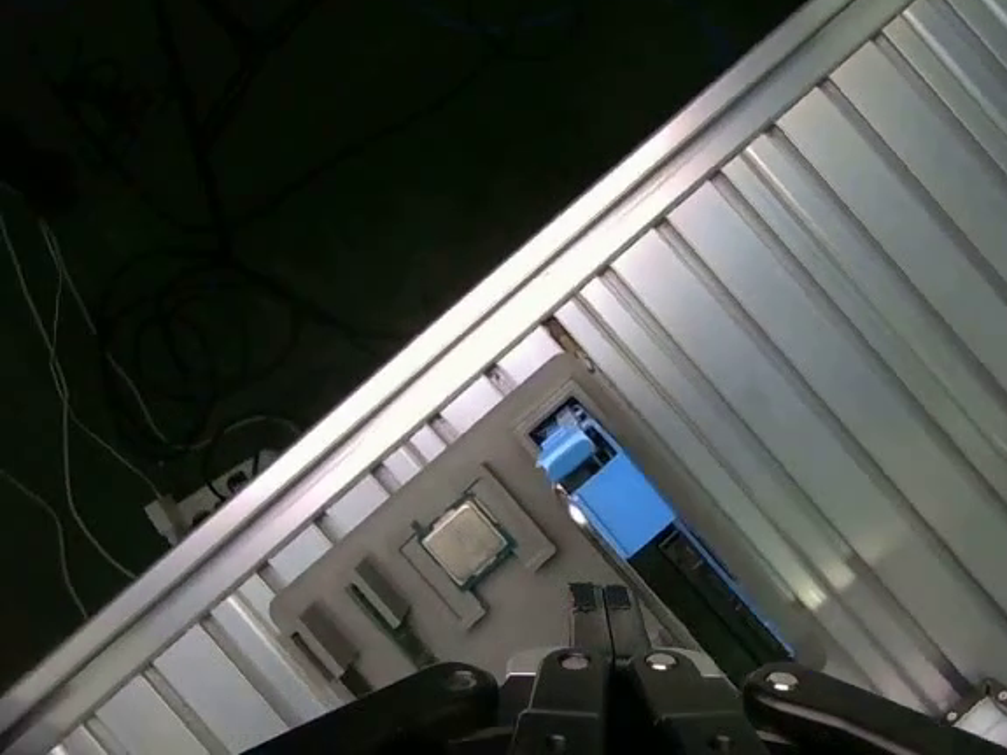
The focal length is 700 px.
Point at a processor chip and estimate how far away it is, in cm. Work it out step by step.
Location: (464, 540)
Endpoints: (443, 517), (486, 568)
Span in pixels = √((486 − 443)² + (568 − 517)²) = 67 px
True span ≈ 3.4 cm
Distance from the camera = focal length × true span / span in pixels = 700 × 3.4 / 67 = 35.5 cm
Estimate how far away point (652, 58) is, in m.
1.23
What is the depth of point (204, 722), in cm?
36.1
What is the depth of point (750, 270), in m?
0.37
